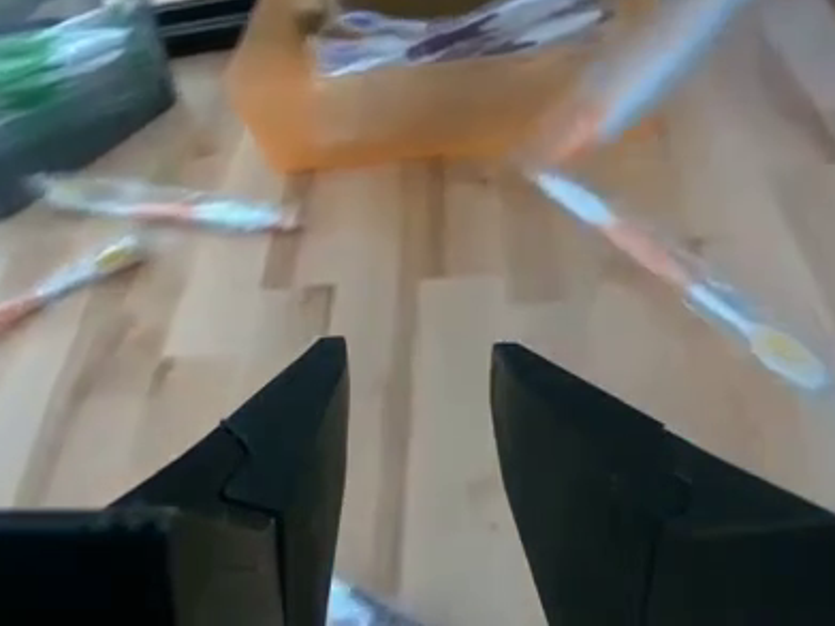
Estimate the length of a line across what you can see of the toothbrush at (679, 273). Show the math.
True span ≈ 16.8 cm
Opposite edges: (551, 173), (823, 386)
Apparent span = √((823 - 551)² + (386 - 173)²) = 345 px
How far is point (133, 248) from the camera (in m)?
0.41
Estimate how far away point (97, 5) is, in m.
0.53
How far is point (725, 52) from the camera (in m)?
0.44
